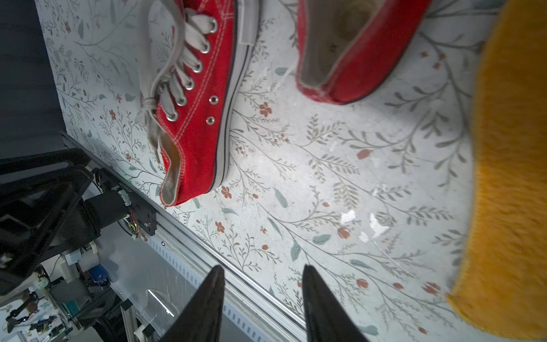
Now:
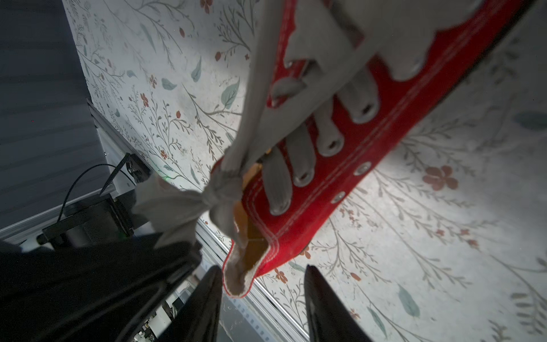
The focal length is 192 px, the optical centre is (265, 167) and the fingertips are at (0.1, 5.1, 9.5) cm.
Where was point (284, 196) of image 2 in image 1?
[172, 109]
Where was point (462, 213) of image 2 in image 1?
[278, 125]
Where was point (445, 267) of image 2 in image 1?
[284, 161]
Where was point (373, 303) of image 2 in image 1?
[268, 211]
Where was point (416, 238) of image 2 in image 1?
[269, 150]
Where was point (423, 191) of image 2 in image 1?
[262, 119]
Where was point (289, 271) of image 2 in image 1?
[223, 218]
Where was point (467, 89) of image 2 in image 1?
[258, 63]
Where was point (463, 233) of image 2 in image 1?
[282, 136]
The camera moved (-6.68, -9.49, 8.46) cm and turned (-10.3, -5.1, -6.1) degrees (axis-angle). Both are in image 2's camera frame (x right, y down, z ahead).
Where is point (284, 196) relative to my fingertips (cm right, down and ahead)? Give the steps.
In image 1: (172, 109)
Lens distortion: small, but non-square pixels can throw off triangulation
Estimated depth ≈ 8.1 cm
Right of the camera = (x − centre x) × depth ÷ focal length = (284 − 265) × 8.1 ÷ 192 = 0.8 cm
Down from the camera = (y − centre y) × depth ÷ focal length = (196 − 167) × 8.1 ÷ 192 = 1.2 cm
From the fingertips = (right, down, depth) − fingertips = (0.8, 1.2, 8.1) − (0.1, 5.1, 9.5) = (0.7, -3.9, -1.4) cm
Between the fingers? no
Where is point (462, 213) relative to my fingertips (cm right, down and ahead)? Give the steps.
In image 1: (278, 125)
Lens distortion: small
With the camera's turn undone = (278, 125) rotated by (10.3, 5.1, 6.1) degrees = (303, 89)
Shift in x = 303 − 462 = -159 px
Pixels from centre = 303 − 265 = 38 px
Depth = (focal length × move right − pixels from centre × move ahead) ÷ shift = (192 × (-6.68) − 38 × 8.46) ÷ (-159) = (-1282.56 − 321.48) ÷ (-159) = -1604.04 ÷ (-159) = 10.1 cm
Right of the camera = (x − centre x) × depth ÷ focal length = (462 − 265) × 10.1 ÷ 192 = 10.4 cm
Down from the camera = (y − centre y) × depth ÷ focal length = (213 − 167) × 10.1 ÷ 192 = 2.4 cm
From the fingertips = (right, down, depth) − fingertips = (10.4, 2.4, 10.1) − (0.1, 5.1, 9.5) = (10.3, -2.7, 0.6) cm
Between the fingers? no
